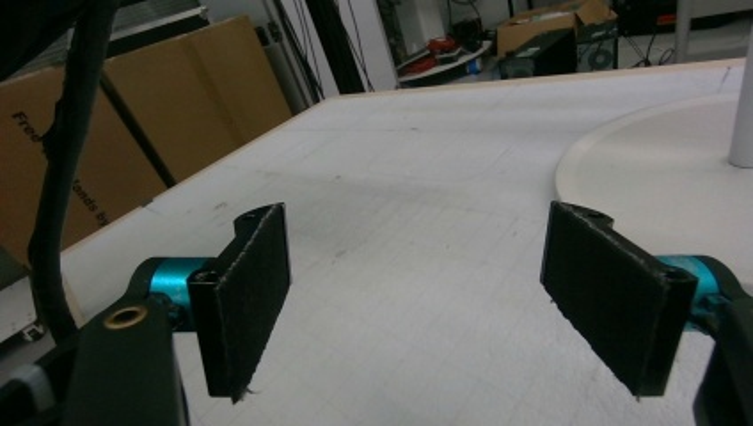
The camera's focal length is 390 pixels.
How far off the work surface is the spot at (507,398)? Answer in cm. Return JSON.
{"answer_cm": 0.0}

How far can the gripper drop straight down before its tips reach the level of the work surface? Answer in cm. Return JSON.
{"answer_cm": 10.0}

